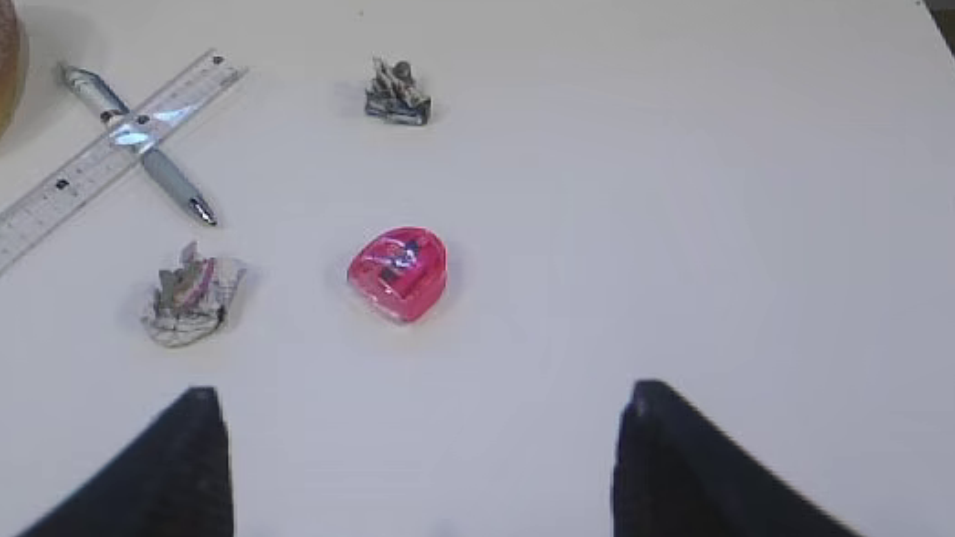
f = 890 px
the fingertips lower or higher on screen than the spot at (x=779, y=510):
higher
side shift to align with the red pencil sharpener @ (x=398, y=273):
0.3 cm to the left
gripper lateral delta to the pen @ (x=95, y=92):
16.0 cm to the left
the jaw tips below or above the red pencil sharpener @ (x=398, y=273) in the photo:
below
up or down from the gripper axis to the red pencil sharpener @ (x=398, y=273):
down
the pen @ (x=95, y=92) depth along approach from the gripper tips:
35.8 cm
